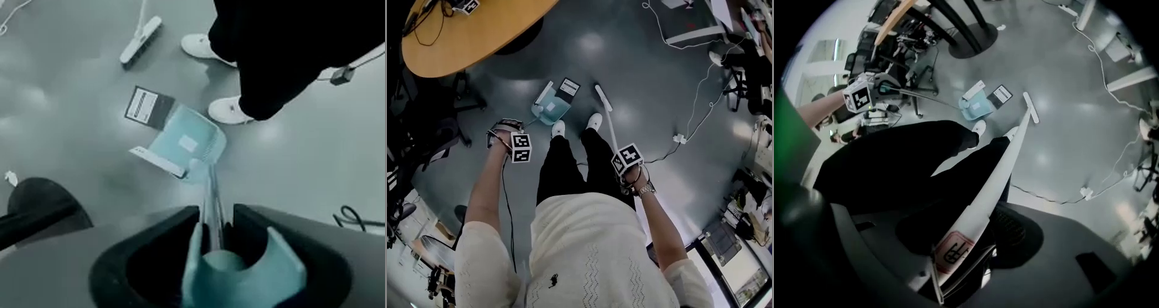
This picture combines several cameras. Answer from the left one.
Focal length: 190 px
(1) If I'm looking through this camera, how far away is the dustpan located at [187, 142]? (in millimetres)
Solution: 790 millimetres
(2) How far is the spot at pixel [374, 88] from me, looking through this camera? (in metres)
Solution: 0.736 metres
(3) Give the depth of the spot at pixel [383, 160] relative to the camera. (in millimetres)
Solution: 768 millimetres
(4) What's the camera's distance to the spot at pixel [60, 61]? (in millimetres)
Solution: 780 millimetres
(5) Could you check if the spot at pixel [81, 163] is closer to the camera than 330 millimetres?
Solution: no
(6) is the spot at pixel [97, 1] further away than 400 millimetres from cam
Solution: yes
